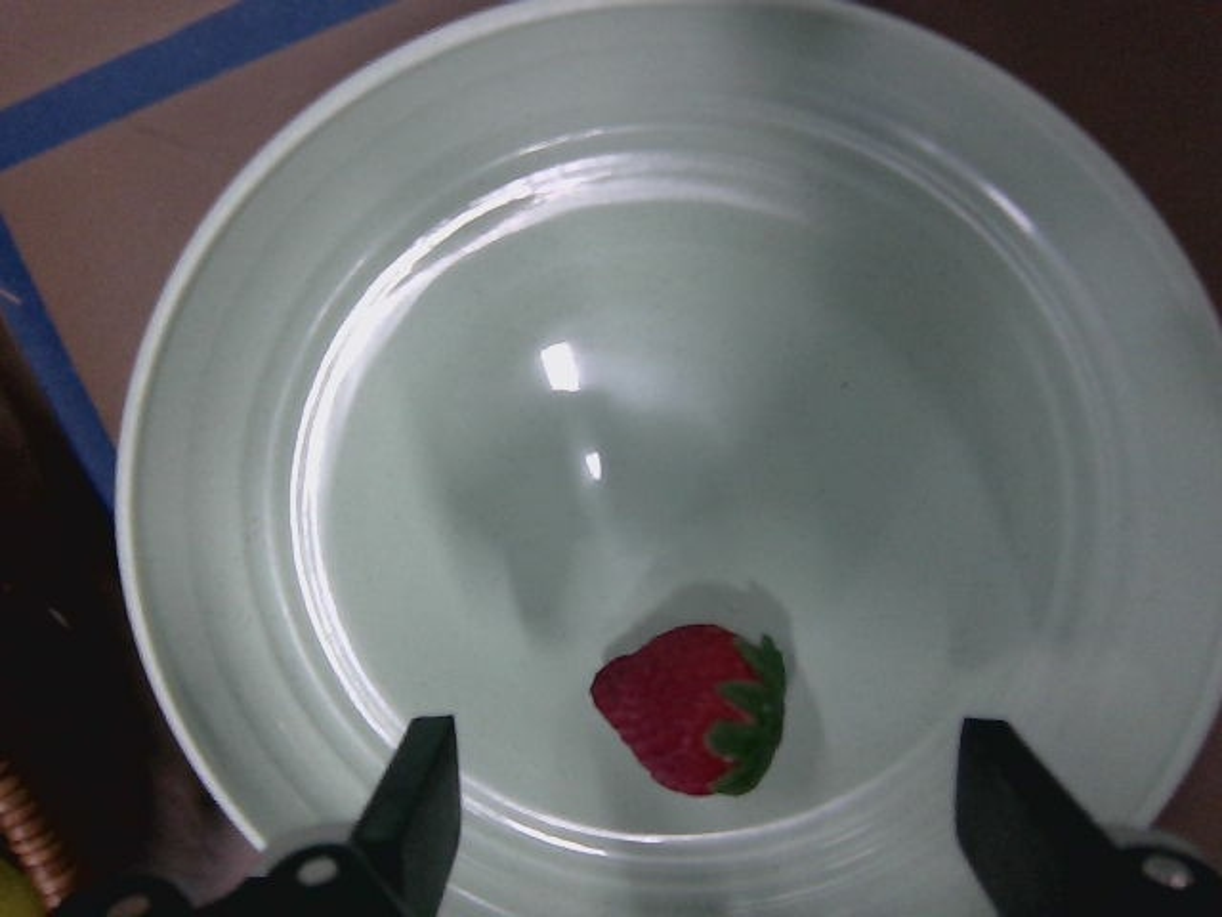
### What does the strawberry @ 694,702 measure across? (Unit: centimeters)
3.6

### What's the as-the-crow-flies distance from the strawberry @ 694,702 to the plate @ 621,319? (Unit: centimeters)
7.1

